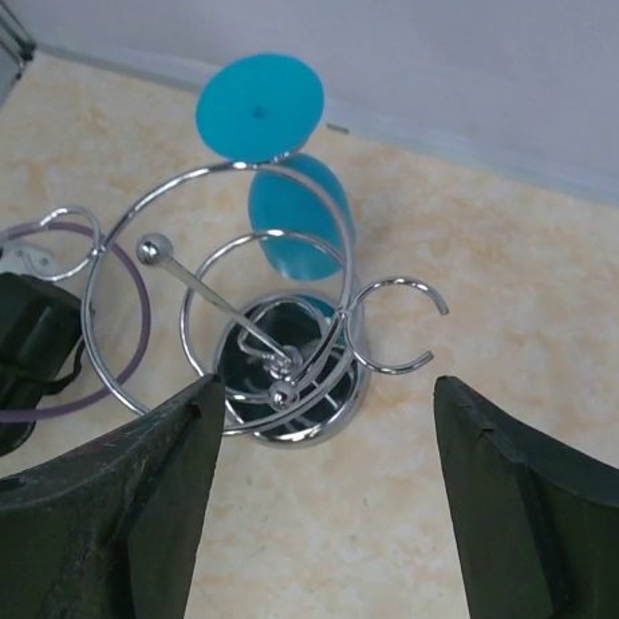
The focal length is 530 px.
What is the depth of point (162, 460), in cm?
9.4
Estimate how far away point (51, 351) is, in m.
0.367
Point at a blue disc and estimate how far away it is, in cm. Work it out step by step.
Pixel: (260, 105)
Endpoints: (197, 107), (322, 107)
Apparent span = 322 - 197 = 125 px
Actual span ≈ 7.2 cm
Depth = focal length · actual span / apparent span = 530 · 7.2 / 125 = 30.5 cm
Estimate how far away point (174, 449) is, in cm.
10.1
